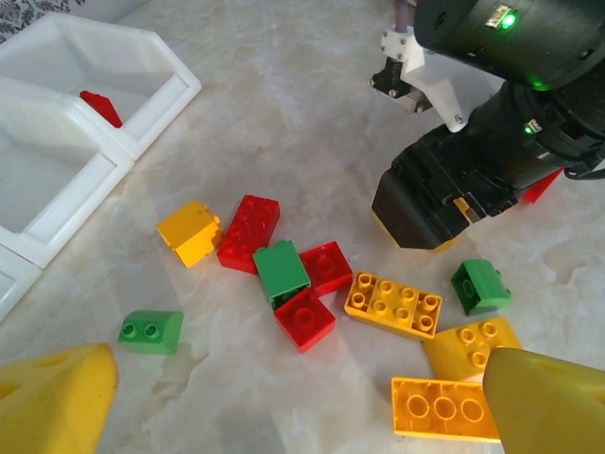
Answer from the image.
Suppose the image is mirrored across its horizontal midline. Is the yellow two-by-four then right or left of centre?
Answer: Right.
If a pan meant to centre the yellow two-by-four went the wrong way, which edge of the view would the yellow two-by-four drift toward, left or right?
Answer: Right.
